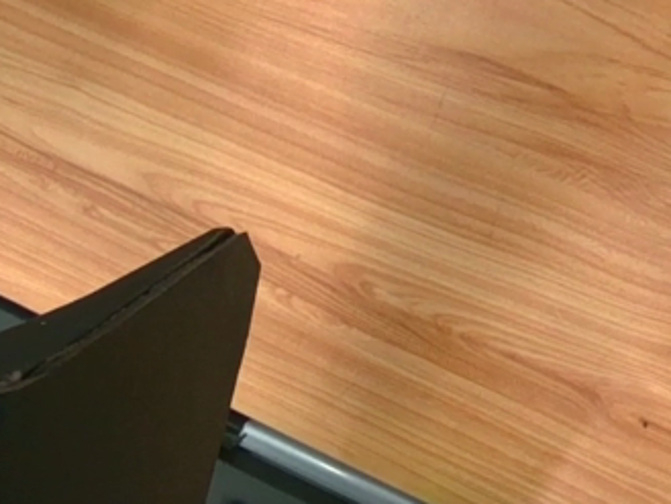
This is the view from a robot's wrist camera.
<question>Quick one: depth of pixel <253, 209>?</question>
<answer>31.9 centimetres.</answer>
<question>How far does pixel <253, 209> sit from pixel <190, 417>?</question>
<answer>19.1 centimetres.</answer>
<question>which of pixel <190, 417> and pixel <508, 276> does the camera see from farther away</question>
<answer>Pixel <508, 276>.</answer>
<question>What's the depth of pixel <510, 227> in this frame?</question>
<answer>28.4 centimetres.</answer>
<question>Please report the distance between the lens and pixel <45, 247>.</question>
<answer>35.9 centimetres.</answer>
<question>What is the distance between pixel <508, 276> and pixel <510, 227>, measured point to point?</question>
<answer>1.8 centimetres.</answer>
<question>Tell me how far into the scene pixel <198, 351> sits, measured from the camera.</question>
<answer>13.4 centimetres.</answer>
<question>Estimate, in the real 3D scene, the distance from pixel <612, 207> to pixel <45, 247>.</question>
<answer>21.4 centimetres.</answer>
